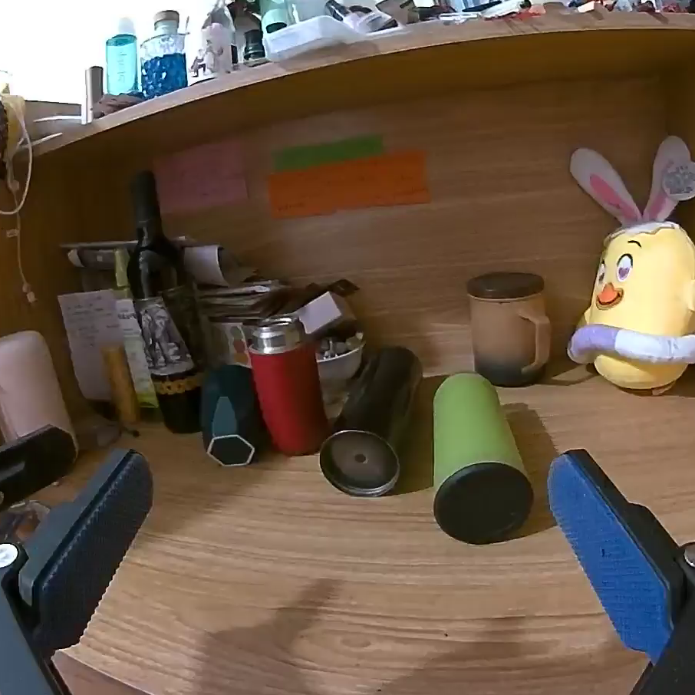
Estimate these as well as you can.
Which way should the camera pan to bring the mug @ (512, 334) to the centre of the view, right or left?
Right.

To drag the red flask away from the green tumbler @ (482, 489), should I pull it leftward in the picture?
Yes.

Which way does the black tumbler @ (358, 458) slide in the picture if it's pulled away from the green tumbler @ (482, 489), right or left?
Left.

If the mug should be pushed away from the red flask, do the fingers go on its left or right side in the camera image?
Left.

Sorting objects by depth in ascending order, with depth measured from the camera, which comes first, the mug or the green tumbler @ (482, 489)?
The green tumbler.

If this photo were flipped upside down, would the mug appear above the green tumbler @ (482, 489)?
No.

